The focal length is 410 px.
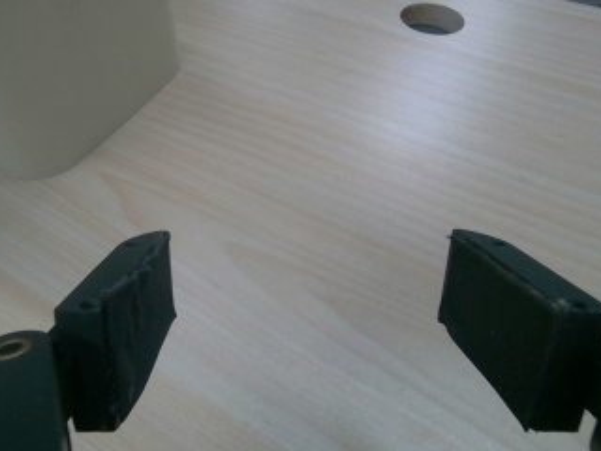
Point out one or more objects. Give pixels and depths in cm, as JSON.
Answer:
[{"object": "bin wall", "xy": [32, 85], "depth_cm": 18.0}]

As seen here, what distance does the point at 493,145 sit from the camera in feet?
0.819

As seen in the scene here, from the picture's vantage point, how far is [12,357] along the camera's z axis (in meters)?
0.057

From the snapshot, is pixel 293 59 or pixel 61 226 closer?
pixel 61 226

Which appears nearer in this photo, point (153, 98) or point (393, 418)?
point (393, 418)

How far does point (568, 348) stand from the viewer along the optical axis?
2.75 inches

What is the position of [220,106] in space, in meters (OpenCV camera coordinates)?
(-0.051, -0.076, 0.258)

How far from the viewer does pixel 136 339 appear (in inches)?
2.96

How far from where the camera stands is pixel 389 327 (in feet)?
0.591

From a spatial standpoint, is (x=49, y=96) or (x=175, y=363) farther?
(x=49, y=96)

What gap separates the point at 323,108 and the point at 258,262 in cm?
12.0

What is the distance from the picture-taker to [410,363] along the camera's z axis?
0.564ft

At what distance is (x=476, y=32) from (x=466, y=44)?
2.0 centimetres

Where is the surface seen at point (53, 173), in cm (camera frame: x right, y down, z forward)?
(-13.7, -2.9, 21.6)

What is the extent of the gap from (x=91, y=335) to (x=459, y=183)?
210 millimetres

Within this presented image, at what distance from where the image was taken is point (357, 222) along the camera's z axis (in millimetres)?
211

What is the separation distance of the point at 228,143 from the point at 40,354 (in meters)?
0.193

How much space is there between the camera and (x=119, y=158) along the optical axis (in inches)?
8.96
